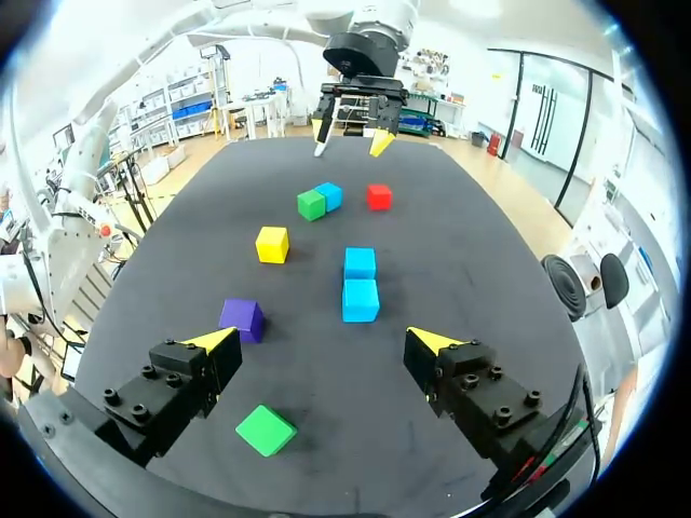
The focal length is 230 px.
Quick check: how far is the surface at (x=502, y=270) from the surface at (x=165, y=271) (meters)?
0.465 m.
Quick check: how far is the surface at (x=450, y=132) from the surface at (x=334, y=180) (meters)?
4.645 m.
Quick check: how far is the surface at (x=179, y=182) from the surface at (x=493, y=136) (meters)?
5.227 m.
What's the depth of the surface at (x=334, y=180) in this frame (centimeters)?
41.4 cm.
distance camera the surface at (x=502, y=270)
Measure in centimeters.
25.8 cm.
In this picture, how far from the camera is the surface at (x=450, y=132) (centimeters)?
367.6 cm.
